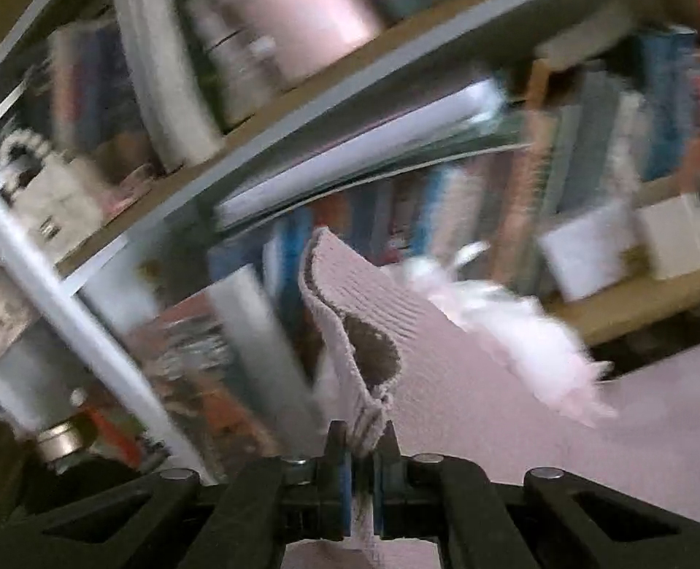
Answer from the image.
In this picture, how far from the camera is pixel column 141, row 316 in centimetres?

about 63.3 cm

Need depth of pixel column 36, row 240 from the camera. (Unit: centimetres)

about 50.5 cm

What depth does the camera see pixel column 667, row 96 at in centimetres?

about 37.5 cm

How far back from the lens is pixel column 157, row 341 in centimetres?

about 52.3 cm

